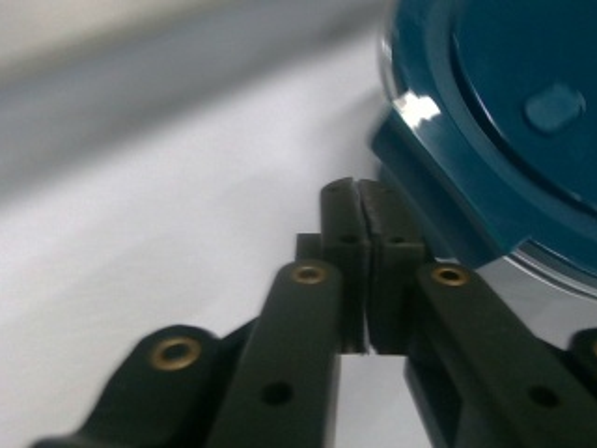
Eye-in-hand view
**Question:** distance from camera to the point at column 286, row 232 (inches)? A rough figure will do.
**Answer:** Estimated at 6 in.

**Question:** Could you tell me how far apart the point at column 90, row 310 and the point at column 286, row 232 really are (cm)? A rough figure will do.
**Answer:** 7 cm

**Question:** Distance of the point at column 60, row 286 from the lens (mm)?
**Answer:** 142 mm from the camera.

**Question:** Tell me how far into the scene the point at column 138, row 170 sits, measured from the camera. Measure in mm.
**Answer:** That's 163 mm.

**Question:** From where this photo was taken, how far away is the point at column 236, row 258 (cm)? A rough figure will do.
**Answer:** 15 cm.

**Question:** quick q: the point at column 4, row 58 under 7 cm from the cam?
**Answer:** no

